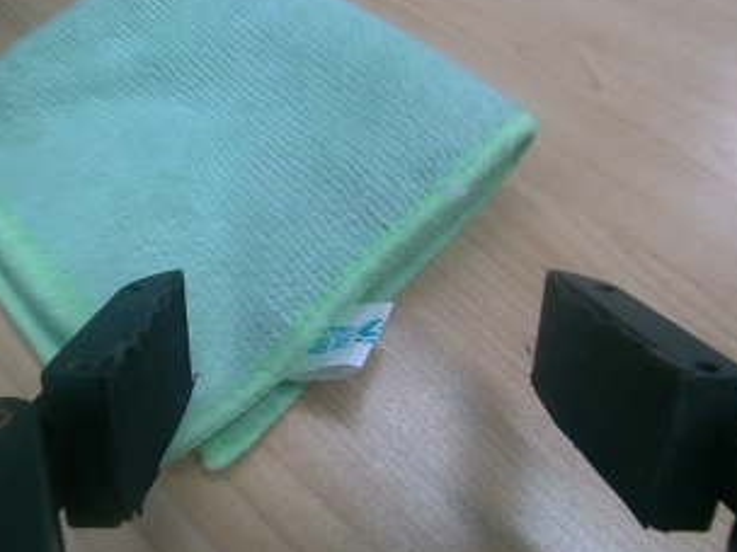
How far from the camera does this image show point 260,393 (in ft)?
0.355

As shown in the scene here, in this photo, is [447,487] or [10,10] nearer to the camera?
[447,487]

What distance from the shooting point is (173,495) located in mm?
112

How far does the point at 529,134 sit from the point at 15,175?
0.139m

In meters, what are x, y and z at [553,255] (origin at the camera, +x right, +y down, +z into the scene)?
(0.049, -0.006, 0.147)

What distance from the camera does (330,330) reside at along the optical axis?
10.9cm

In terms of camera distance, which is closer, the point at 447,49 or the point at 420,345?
the point at 420,345

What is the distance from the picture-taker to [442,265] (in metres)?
0.144

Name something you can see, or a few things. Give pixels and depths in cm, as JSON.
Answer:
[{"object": "small white label", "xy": [343, 342], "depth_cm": 10.8}]

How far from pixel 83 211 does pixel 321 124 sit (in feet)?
0.212

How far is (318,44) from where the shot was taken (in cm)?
14.1

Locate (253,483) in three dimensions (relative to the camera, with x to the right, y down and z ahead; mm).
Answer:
(-25, 46, 114)

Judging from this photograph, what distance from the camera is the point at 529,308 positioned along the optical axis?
0.139 m

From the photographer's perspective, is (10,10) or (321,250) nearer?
(321,250)

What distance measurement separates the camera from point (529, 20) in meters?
0.194

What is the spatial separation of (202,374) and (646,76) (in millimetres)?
171

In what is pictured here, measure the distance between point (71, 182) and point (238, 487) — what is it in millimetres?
93

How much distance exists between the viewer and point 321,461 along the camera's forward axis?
0.385ft
